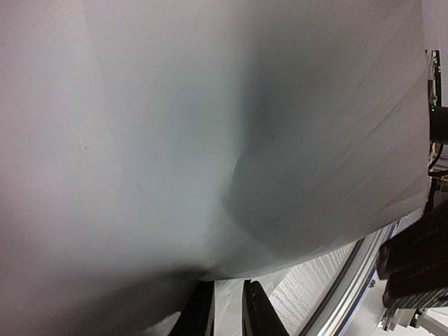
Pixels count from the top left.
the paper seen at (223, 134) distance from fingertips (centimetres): 6.1
